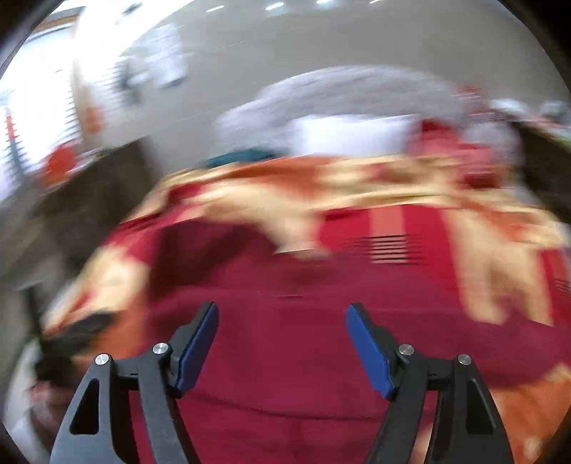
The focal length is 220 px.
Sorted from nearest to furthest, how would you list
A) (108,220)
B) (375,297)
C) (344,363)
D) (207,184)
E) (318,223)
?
(344,363) → (375,297) → (318,223) → (207,184) → (108,220)

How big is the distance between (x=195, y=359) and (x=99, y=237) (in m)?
2.40

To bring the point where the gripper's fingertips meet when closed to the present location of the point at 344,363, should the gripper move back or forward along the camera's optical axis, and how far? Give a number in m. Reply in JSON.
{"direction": "forward", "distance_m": 0.037}

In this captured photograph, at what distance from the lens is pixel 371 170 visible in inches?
15.32

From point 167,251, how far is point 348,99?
2.503ft

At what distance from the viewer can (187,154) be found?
1.33m

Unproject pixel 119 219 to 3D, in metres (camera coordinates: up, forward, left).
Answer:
(0.287, 1.881, 1.756)

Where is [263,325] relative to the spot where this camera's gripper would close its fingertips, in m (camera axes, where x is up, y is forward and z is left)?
(-0.043, 0.081, 0.020)

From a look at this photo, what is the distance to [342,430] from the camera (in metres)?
0.12

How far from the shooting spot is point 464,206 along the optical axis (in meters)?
0.30

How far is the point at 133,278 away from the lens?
318 millimetres

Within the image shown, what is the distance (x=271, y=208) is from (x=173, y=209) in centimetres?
26.6

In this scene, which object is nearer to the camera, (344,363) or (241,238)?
(344,363)

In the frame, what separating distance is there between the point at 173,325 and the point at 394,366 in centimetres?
24.4

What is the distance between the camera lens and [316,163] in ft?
1.46

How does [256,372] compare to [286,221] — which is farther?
[286,221]

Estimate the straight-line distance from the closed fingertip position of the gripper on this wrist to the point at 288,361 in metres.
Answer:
0.08

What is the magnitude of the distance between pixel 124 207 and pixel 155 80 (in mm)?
1374

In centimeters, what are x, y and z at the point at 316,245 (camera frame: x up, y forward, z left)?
(0.1, 33.2, -5.2)

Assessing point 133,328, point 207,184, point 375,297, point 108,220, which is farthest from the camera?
point 108,220

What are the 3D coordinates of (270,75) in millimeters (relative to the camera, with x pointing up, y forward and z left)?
(874, 869, 56)

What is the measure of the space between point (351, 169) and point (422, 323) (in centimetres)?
33.4

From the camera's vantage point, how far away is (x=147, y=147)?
4.534ft

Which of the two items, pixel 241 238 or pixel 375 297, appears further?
pixel 241 238

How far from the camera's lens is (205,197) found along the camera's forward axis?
413mm

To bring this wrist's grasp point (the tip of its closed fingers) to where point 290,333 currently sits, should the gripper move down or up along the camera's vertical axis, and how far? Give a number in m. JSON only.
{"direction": "down", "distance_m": 0.047}

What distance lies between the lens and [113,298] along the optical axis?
11.46 inches
